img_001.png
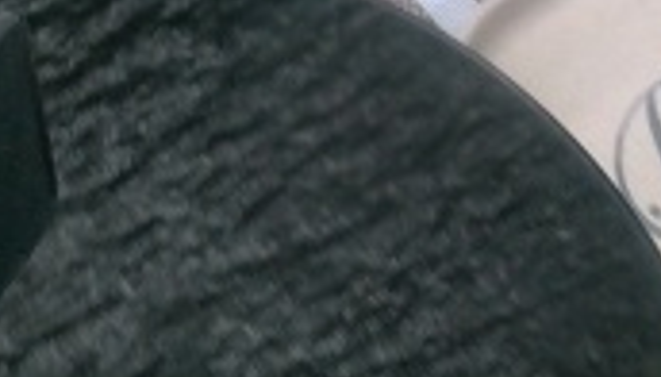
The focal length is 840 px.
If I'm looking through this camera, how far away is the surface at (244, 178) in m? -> 0.156 m
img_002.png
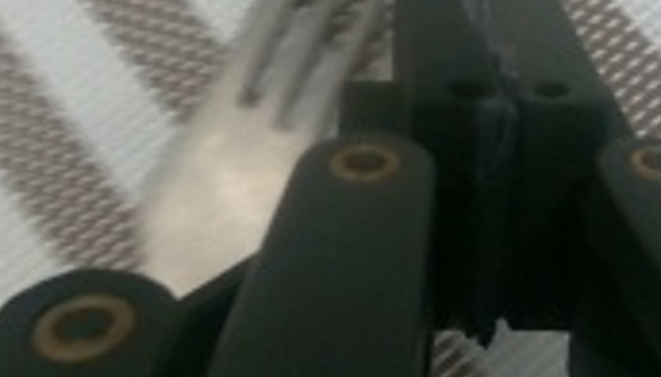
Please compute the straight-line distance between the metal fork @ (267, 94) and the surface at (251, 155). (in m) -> 0.009 m
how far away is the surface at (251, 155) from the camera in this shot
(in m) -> 0.116 m
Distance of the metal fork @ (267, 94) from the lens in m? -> 0.117 m
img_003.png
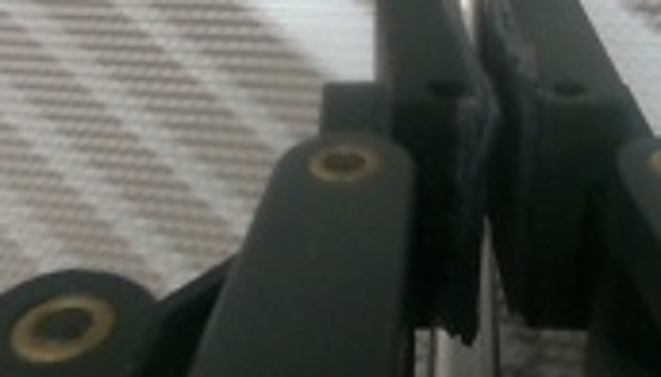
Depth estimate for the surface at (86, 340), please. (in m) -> 0.066 m
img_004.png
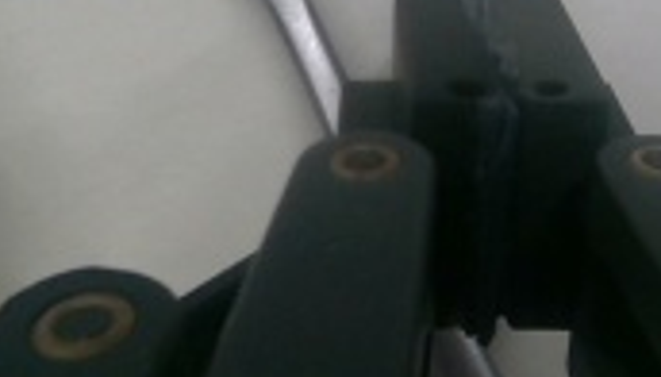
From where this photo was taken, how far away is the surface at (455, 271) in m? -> 0.089 m
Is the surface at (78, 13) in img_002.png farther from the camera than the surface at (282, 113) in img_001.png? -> nope
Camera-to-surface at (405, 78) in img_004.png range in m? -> 0.089 m
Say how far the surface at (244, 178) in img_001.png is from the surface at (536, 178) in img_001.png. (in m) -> 0.054 m
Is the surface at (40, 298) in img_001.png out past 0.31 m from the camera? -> nope
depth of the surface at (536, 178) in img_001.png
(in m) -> 0.152 m
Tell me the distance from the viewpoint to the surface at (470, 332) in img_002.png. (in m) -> 0.092 m
